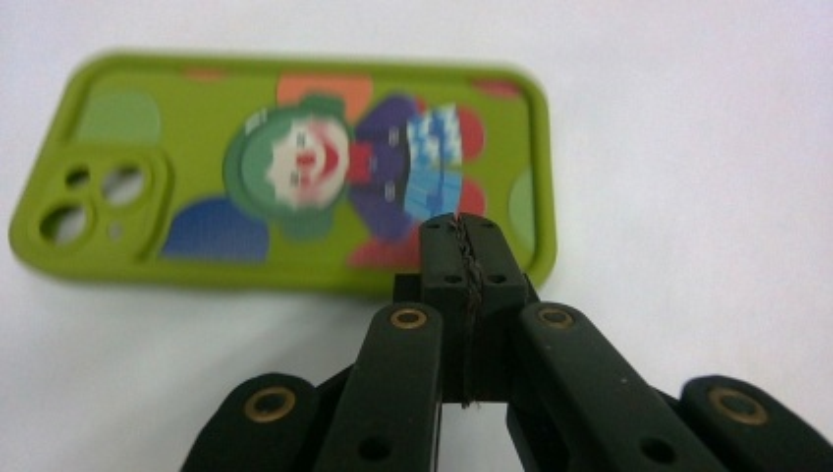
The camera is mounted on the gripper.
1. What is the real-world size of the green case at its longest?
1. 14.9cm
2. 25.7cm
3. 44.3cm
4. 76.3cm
1.
